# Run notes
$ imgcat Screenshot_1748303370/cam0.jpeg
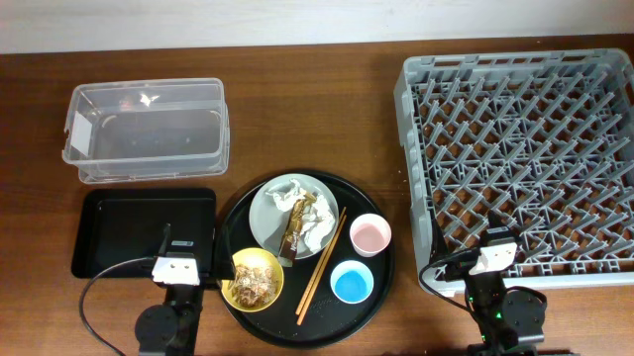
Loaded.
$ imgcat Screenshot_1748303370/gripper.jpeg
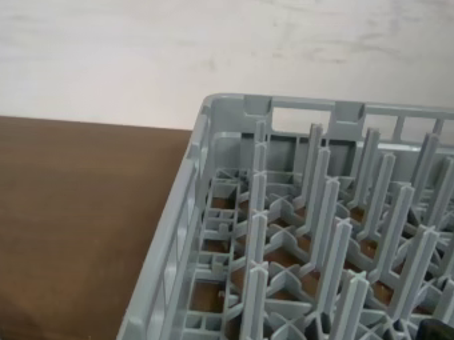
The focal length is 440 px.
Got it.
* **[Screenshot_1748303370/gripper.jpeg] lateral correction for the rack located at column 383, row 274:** right
